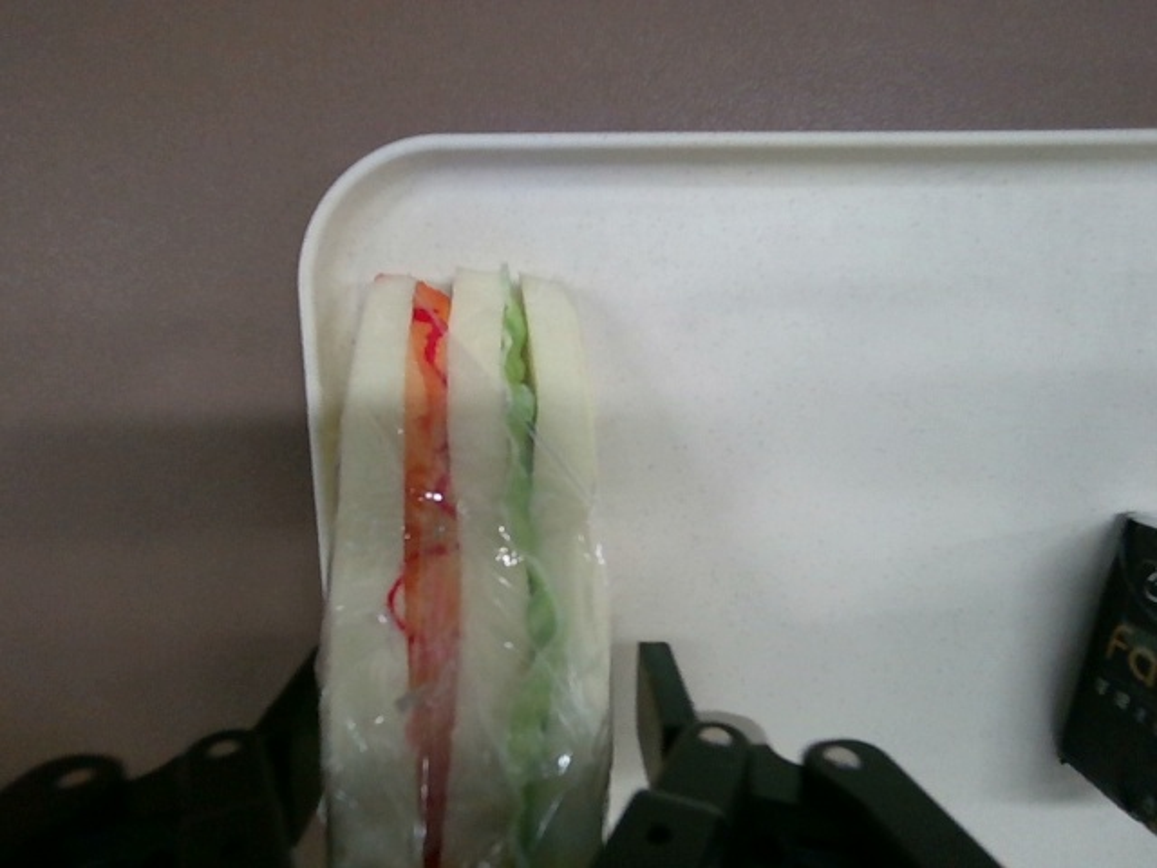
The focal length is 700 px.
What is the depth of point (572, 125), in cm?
17.1
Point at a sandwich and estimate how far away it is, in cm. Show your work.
Pixel: (467, 641)
Edge pixels: (330, 571), (601, 567)
Size in pixels = sqrt((601 - 330)^2 + (571 - 567)^2) = 271 px
Physical size: about 5.0 cm
Depth = focal length * physical size / size in pixels = 700 * 5.0 / 271 = 12.9 cm
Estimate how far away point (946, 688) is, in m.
0.192
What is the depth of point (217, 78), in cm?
16.7
